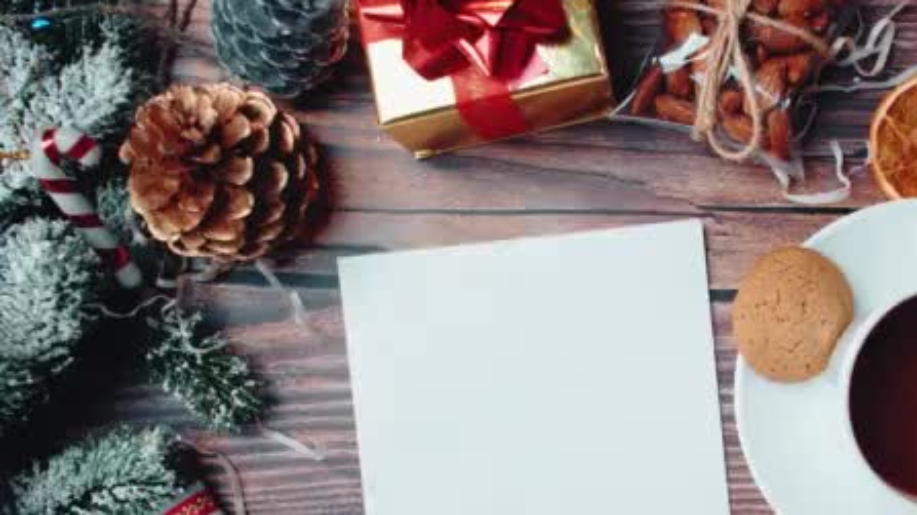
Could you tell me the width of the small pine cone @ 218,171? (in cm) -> Roughly 7.1 cm.
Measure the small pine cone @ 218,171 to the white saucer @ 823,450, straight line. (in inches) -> Roughly 9.8 in.
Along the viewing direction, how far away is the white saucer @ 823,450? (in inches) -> Roughly 24.5 in.
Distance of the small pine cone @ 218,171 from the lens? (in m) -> Roughly 0.612 m.
